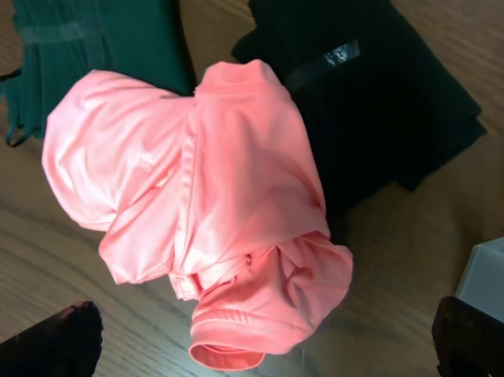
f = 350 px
Is there more horizontal room between the black garment @ column 375, row 97 and the right edge of the photo than between it and the left edge? Answer in JSON. -> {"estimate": "no"}
Would nudging the camera rightward bring the green garment @ column 97, row 43 closer to the middle of the view? Answer in JSON. -> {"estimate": "no"}
